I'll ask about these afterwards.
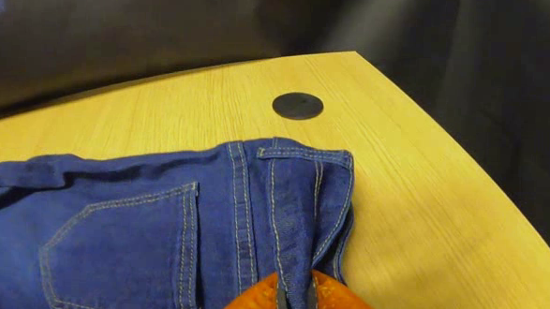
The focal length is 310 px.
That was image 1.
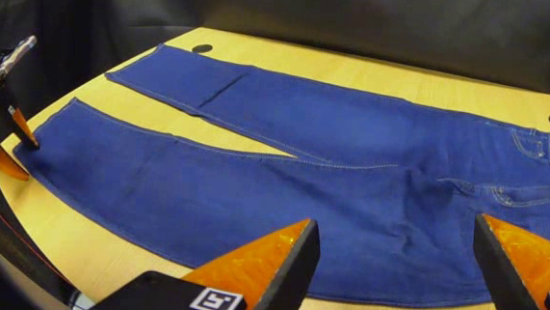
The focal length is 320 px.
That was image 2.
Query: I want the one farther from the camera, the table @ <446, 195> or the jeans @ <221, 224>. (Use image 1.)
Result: the table
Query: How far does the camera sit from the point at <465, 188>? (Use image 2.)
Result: 34.3 centimeters
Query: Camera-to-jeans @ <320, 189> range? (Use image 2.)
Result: 36.8 centimeters
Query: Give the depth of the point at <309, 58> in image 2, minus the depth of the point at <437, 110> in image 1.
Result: 10.3 centimeters
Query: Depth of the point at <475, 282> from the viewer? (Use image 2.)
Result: 24.5 centimeters
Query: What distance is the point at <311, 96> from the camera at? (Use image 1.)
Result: 35.2 centimeters
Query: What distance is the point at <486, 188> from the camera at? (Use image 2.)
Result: 33.7 centimeters
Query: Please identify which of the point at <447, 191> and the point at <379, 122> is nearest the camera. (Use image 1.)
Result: the point at <447, 191>
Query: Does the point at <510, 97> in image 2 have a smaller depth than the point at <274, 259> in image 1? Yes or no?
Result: no
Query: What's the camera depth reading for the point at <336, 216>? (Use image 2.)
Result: 33.5 centimeters
